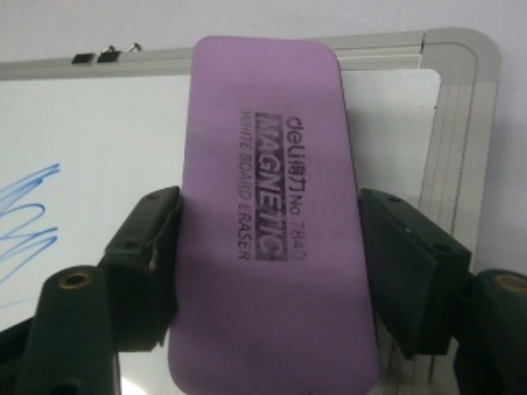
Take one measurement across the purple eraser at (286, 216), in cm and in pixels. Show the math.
Actual span: about 4.4 cm
Opposite edges: (181, 216), (358, 216)
Span in pixels = 358 - 181 = 177 px
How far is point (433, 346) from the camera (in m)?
0.071
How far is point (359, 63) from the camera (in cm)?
15.0
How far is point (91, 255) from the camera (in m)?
0.170
